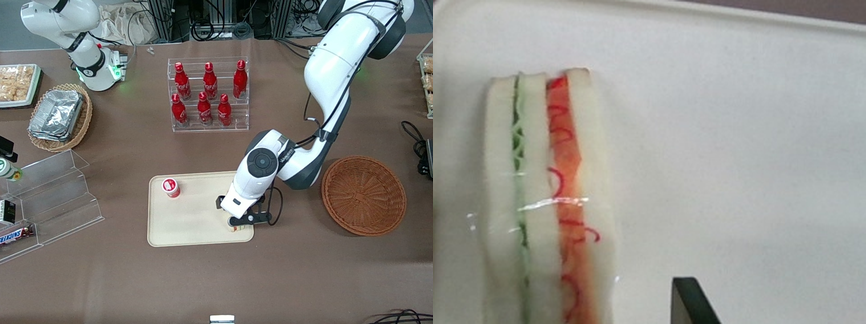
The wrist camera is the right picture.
How far does the cream tray at (806,173) lie from the point of view of this shot? Answer in a sentence.
Looking through the camera, the cream tray at (806,173) is about 29.3 centimetres away.
Between the cream tray at (806,173) and the wrapped sandwich at (546,252), what's the distance? Answer in a sentence.
In the real scene, the cream tray at (806,173) and the wrapped sandwich at (546,252) are separated by 16.1 centimetres, point to point.
Judge whether the wrapped sandwich at (546,252) lies more than 30 centimetres away from the camera. (Y/N)
N
